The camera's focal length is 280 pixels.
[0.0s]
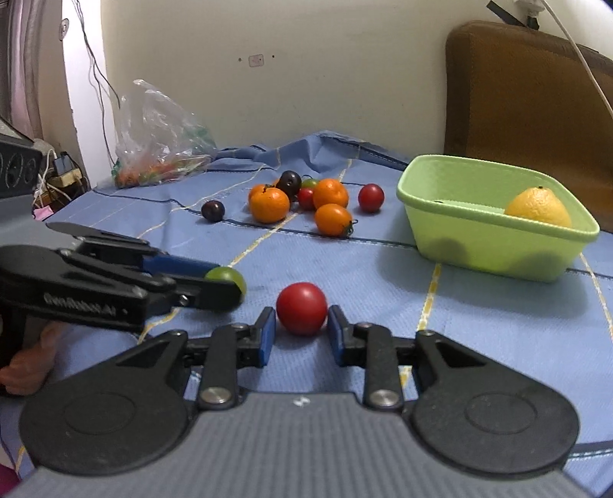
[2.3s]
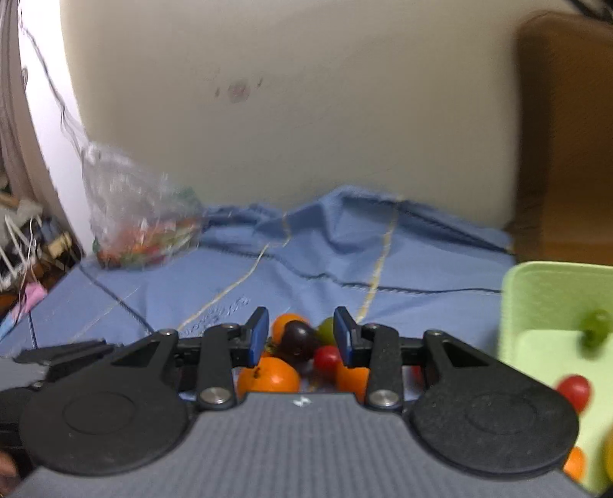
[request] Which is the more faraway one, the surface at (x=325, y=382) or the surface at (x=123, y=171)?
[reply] the surface at (x=123, y=171)
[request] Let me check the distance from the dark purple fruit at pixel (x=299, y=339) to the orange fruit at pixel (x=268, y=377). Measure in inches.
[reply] 1.3 in
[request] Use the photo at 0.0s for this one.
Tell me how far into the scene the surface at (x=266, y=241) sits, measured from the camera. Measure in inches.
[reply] 10.3 in
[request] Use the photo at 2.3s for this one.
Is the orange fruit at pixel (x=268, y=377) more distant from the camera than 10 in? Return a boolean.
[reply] false
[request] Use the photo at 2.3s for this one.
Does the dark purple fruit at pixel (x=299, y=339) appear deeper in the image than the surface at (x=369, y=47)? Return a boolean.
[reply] false
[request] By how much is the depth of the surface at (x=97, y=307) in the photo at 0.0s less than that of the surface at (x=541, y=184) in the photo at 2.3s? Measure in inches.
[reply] 4.9 in
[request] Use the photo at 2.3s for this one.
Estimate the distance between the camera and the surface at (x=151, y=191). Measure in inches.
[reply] 16.0 in
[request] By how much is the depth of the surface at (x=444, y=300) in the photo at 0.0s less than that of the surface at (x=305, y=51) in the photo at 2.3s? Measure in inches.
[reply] 4.7 in
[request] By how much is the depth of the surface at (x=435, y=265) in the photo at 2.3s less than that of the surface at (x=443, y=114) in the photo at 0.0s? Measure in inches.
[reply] 5.1 in
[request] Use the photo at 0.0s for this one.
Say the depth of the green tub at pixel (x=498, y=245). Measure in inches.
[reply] 6.3 in
